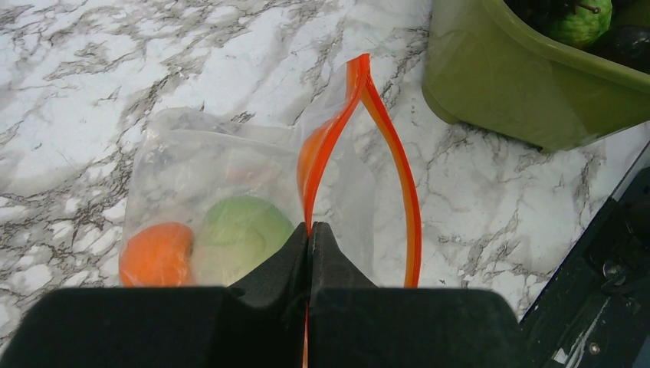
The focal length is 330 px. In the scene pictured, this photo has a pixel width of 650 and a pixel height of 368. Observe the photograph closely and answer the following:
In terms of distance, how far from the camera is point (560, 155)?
45.5 cm

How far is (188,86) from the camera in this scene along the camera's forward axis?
379 mm

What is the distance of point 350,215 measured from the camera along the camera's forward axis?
36.8 centimetres

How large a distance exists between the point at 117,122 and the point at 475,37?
1.229ft

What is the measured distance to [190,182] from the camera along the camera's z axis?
13.61 inches

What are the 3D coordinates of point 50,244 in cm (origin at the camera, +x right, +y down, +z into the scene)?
(-25.6, 5.2, 30.3)

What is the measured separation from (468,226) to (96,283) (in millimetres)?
392

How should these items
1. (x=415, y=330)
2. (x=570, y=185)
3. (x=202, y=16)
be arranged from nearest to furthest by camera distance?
(x=415, y=330), (x=202, y=16), (x=570, y=185)

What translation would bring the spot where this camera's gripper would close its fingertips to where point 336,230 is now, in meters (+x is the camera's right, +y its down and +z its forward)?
(0.017, 0.027, 0.210)

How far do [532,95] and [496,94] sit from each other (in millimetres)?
33

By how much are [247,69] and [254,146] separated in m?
0.102

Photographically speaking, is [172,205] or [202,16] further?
[202,16]

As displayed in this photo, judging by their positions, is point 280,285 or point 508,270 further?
point 508,270

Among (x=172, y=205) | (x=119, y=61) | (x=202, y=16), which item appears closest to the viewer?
(x=172, y=205)

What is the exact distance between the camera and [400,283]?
35.6 cm

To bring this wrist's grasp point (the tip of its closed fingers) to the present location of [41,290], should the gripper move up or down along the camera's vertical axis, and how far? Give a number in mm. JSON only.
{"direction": "down", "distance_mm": 72}

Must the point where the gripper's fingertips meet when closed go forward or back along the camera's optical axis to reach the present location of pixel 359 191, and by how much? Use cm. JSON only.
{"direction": "forward", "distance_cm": 23.1}

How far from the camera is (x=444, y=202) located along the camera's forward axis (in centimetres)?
39.7

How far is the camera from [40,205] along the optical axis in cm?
31.1

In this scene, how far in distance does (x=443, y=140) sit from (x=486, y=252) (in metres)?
0.146

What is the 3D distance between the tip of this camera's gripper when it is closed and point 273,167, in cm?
23.0

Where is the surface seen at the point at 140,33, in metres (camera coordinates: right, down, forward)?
(-0.222, -0.183, 0.389)

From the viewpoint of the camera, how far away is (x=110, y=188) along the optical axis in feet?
1.078

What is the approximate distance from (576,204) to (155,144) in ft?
1.713

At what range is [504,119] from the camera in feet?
1.247

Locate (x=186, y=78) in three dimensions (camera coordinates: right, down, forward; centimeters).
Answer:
(-16.3, -12.7, 38.2)

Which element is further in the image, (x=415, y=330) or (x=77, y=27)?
(x=77, y=27)
